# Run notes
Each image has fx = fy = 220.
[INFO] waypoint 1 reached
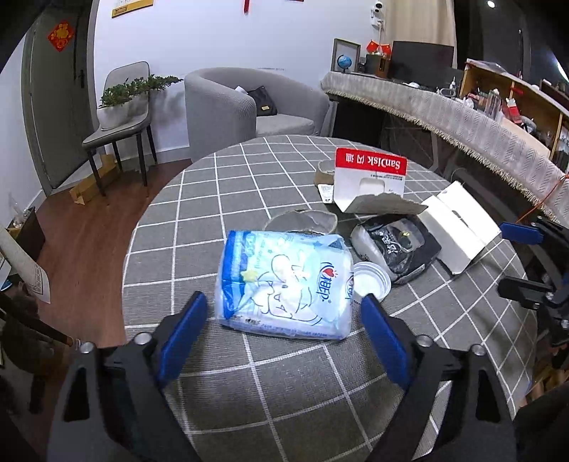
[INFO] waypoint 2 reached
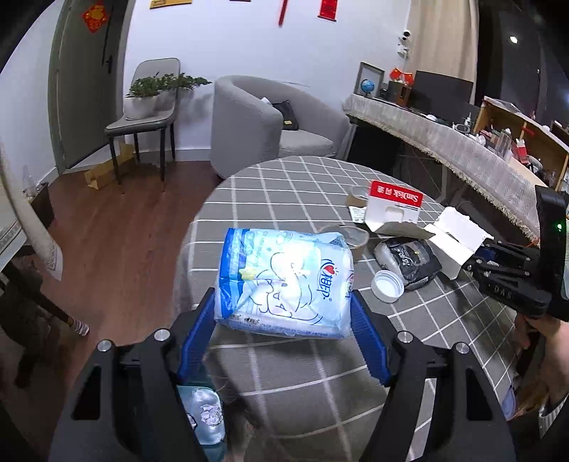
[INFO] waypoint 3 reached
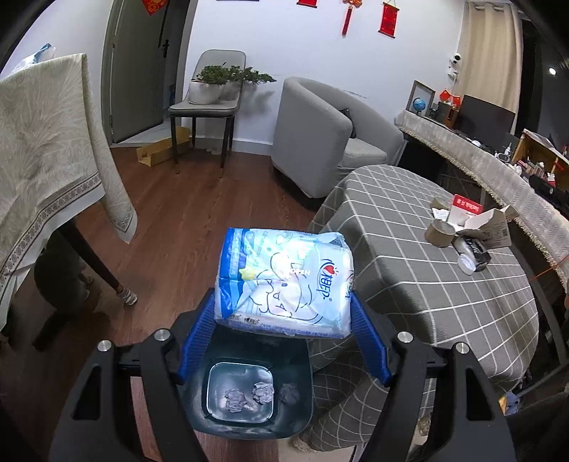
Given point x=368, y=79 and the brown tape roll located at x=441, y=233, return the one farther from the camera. point x=368, y=79
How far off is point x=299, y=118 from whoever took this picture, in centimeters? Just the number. 98.9
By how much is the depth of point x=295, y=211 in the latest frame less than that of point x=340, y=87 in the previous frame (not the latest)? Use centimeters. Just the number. 21.9
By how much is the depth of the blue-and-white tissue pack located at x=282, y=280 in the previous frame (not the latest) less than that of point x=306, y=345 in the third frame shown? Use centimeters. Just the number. 24.7
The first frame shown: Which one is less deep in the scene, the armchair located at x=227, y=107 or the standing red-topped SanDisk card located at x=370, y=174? standing red-topped SanDisk card
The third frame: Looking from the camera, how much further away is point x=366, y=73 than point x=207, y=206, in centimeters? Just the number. 17.1
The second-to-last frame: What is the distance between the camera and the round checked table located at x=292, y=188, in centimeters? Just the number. 29.4
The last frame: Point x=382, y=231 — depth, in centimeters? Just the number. 23.3
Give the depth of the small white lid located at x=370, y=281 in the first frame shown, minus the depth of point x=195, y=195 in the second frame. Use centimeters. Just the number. -103.6
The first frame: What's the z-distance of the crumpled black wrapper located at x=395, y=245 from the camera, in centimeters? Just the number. 14.2
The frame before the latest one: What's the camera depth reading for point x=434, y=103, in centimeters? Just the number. 107.8
